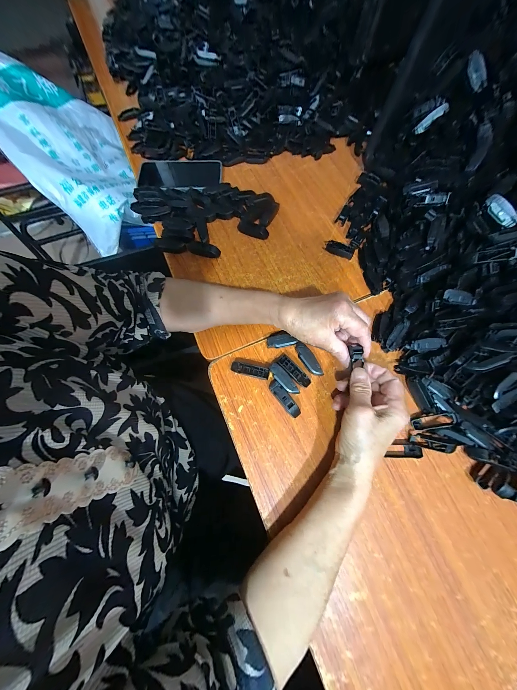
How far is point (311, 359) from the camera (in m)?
0.316
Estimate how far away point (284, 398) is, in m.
0.302
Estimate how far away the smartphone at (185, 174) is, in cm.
43.0
